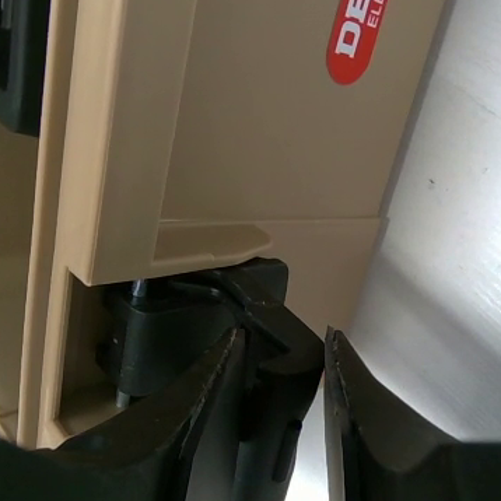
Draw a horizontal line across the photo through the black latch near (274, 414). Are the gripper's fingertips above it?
Yes.
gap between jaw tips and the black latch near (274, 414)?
Something like 2.2cm.
